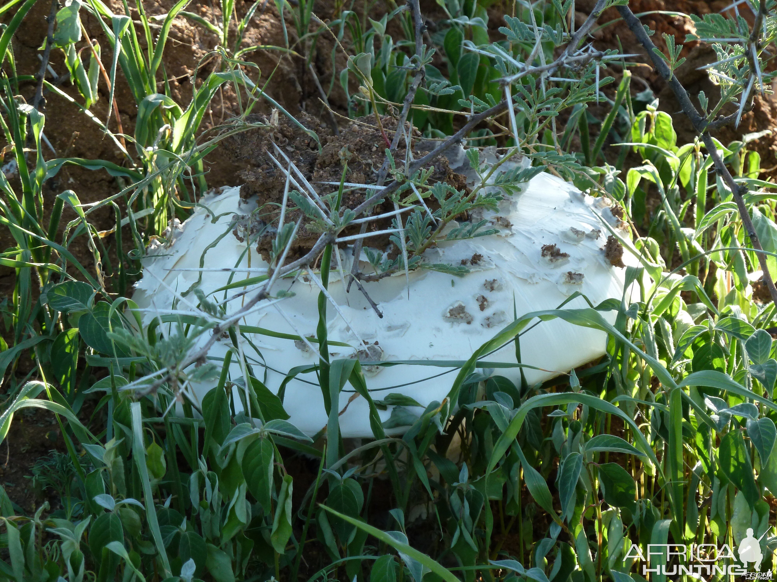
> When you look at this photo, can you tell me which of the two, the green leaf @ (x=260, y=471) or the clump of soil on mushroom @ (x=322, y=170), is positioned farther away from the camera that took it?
the clump of soil on mushroom
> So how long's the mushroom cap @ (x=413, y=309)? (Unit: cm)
23.0 centimetres
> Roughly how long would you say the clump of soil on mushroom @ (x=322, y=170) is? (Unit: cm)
11.3 centimetres
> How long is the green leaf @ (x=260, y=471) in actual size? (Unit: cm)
3.0 centimetres
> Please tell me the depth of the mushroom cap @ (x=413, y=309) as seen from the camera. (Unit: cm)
47.4 centimetres
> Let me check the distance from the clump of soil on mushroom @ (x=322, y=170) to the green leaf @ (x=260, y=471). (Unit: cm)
17.1 centimetres
